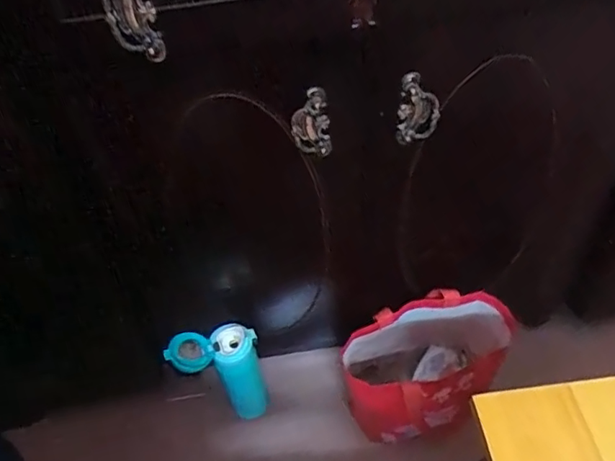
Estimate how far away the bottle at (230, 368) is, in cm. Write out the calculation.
Opposite edges: (170, 340), (265, 411)
True size ~ 18.3 cm
Size in pixels = sqrt((265 - 170)**2 + (411 - 340)**2) = 119 px
Focal length ~ 560 px
Distance = focal length * true size / size in pixels = 560 * 18.3 / 119 = 86.1 cm
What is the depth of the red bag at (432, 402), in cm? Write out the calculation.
Opposite edges: (339, 354), (506, 354)
True size ~ 25.2 cm
Size in pixels = 506 - 339 = 167 px
Distance = focal length * true size / size in pixels = 560 * 25.2 / 167 = 84.5 cm
